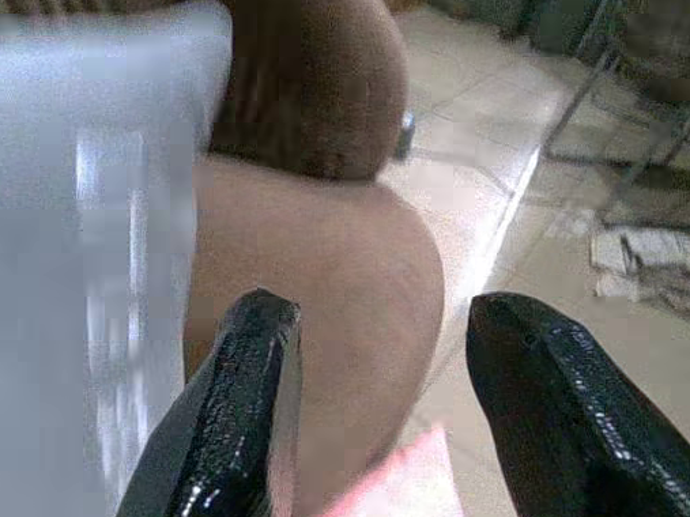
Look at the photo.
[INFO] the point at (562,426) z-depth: 7 centimeters.
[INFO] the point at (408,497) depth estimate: 50 centimeters.
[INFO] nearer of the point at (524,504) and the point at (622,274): The point at (524,504).
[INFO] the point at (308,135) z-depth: 74 centimeters.
